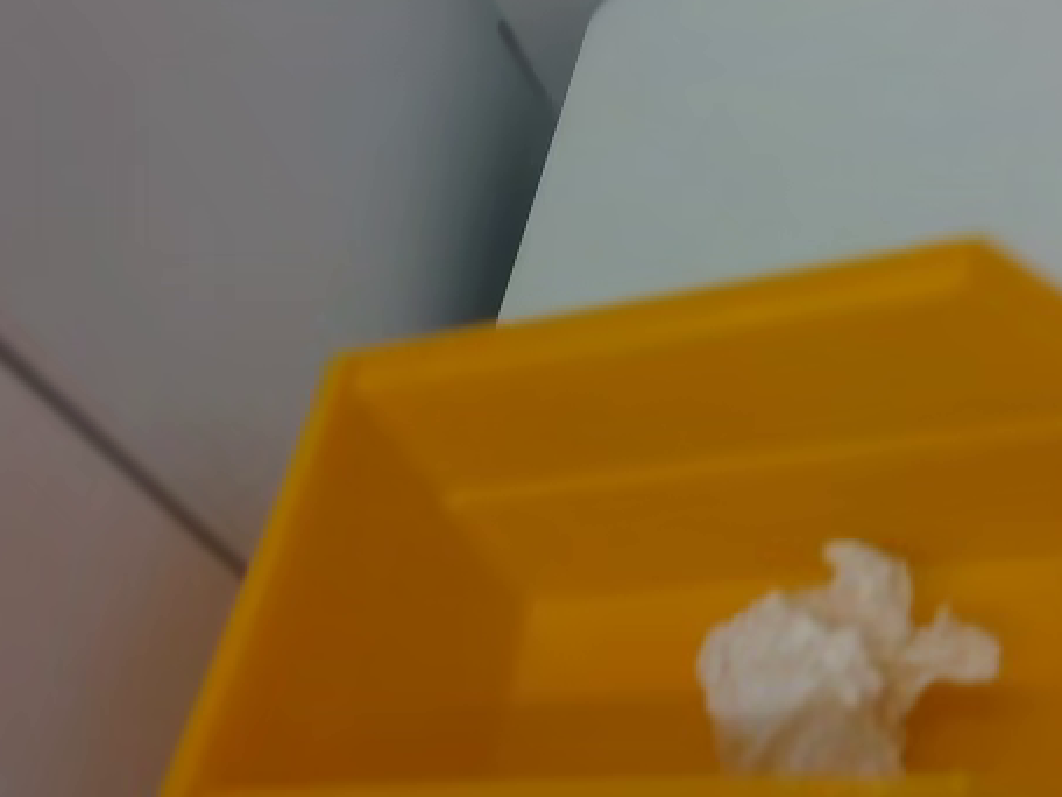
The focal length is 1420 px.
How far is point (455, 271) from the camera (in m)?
0.59
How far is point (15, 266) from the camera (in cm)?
36.3
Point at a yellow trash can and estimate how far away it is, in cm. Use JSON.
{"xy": [399, 586], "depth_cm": 37.6}
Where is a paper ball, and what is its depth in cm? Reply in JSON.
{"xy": [830, 665], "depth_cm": 34.9}
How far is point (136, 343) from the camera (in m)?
0.40
